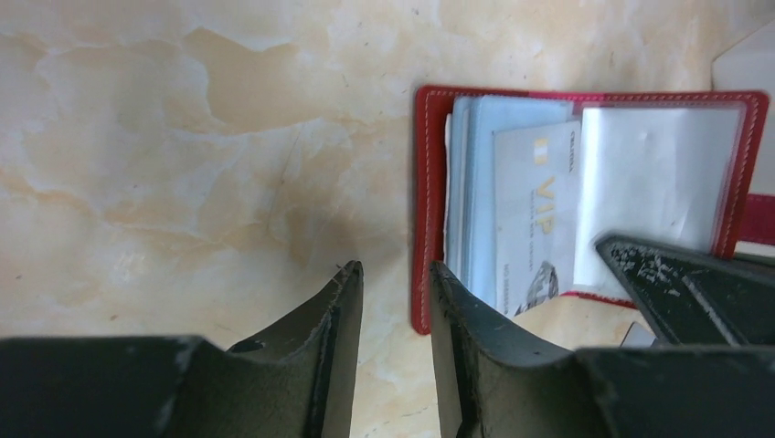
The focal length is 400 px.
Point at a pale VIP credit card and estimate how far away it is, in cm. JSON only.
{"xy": [536, 151], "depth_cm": 16.8}
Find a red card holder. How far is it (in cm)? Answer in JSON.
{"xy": [434, 98], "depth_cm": 15.2}
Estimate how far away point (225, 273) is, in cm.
13.0
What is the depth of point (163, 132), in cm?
11.4
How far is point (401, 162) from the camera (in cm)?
15.4
